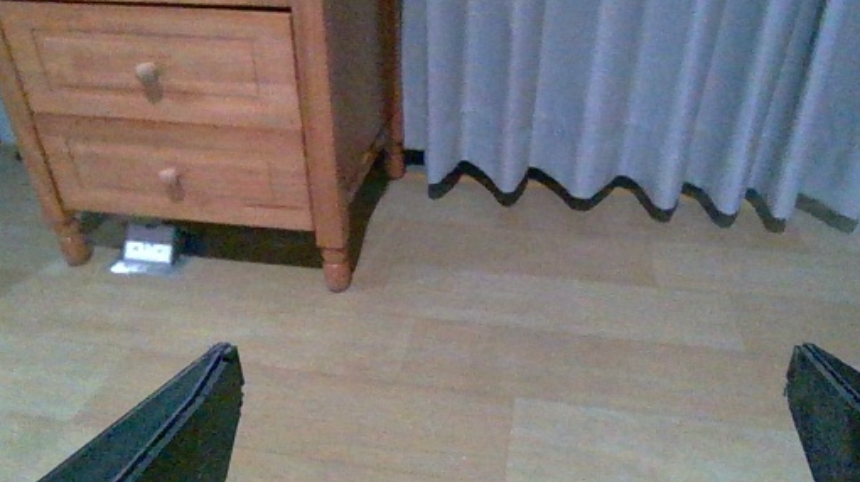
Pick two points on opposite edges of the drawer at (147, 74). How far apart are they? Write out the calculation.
True span ≈ 13.8 cm
Endpoints: (145, 119), (151, 7)
Span in pixels = √((151 - 145)² + (119 - 7)²) = 112 px
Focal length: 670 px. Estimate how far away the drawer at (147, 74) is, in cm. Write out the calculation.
Depth = focal length · true span / span in pixels = 670 · 13.8 / 112 = 82.6 cm
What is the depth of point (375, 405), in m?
0.808
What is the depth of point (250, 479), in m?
0.711
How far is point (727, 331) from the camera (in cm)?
93.0
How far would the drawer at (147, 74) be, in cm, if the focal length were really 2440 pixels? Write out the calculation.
Depth = focal length · true span / span in pixels = 2440 · 13.8 / 112 = 300.6 cm
